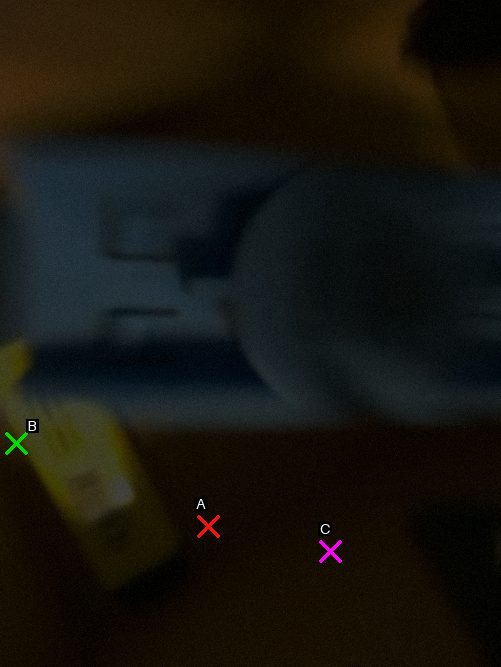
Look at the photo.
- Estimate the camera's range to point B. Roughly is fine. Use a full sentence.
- In camera coordinates, point B has a depth of 149mm.
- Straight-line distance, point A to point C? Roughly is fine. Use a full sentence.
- A straight line from point A to point C would be 42mm long.
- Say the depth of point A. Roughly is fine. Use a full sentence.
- The distance between the lens and point A is 168mm.
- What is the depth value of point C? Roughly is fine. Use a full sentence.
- The range from the camera to point C is 147mm.
